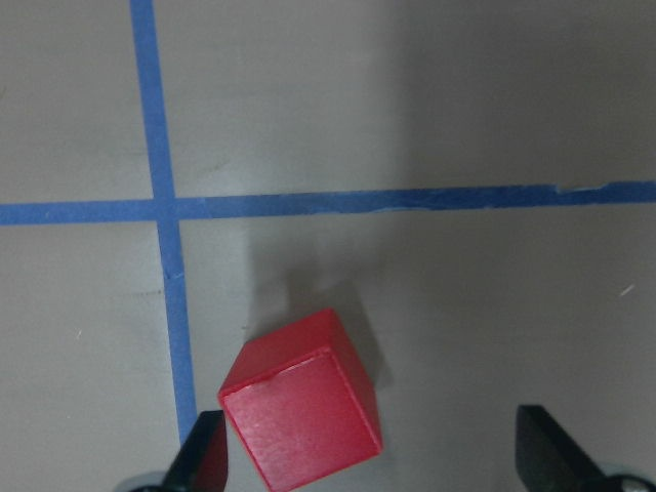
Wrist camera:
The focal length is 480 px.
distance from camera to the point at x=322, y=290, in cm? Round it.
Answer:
22 cm, roughly.
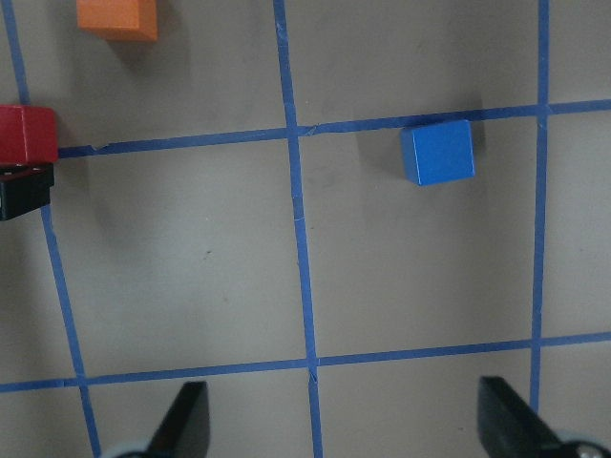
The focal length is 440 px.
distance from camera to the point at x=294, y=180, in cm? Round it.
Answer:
43 cm, roughly.
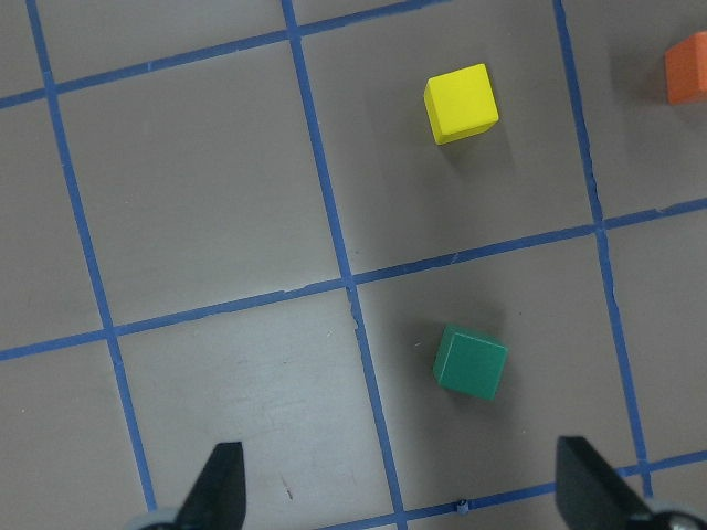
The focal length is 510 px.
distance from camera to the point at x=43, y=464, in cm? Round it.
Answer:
51 cm, roughly.
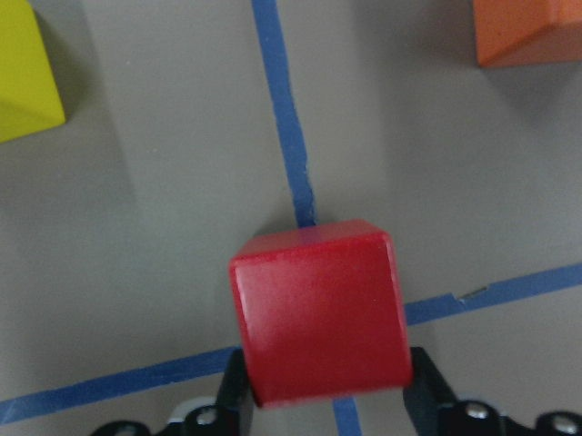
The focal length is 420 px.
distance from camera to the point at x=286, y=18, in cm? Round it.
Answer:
17 cm, roughly.
